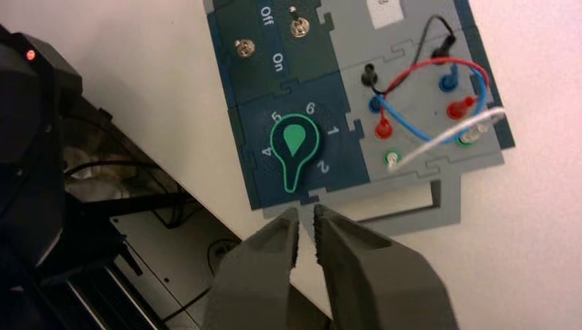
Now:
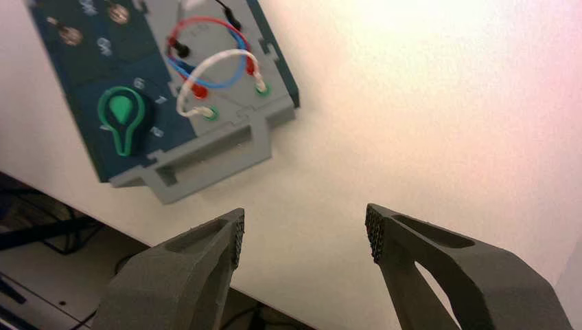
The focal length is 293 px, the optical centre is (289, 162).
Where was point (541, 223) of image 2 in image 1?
out of view
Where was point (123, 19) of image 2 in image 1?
[304, 34]
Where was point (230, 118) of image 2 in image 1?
[416, 167]
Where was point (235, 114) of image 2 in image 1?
[421, 166]
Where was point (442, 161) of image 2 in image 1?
out of view
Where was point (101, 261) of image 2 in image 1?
[198, 242]
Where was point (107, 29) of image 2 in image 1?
[285, 44]
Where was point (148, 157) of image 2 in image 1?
[309, 193]
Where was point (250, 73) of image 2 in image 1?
[455, 119]
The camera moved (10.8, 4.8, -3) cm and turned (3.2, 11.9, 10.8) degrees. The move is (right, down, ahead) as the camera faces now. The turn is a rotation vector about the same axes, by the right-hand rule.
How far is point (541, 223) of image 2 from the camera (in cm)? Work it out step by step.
Same point in image 1: out of view, so can't triangulate
Estimated depth ≈ 34.4 cm
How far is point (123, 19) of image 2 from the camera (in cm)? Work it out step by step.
Same point in image 1: (304, 34)
Lens distortion: small
With the camera's turn undone = (304, 34) rotated by (-3.2, -11.9, -10.8) degrees = (221, 56)
Shift in x = 221 − 123 = 98 px
Pixels from centre = 221 − 289 = -68 px
Depth = (focal length × move right − pixels from centre × move ahead) / shift = (293 × 10.8 − (-68) × (-3)) / 98 = (3164.4 − 204) / 98 = 2960.4 / 98 = 30.2 cm
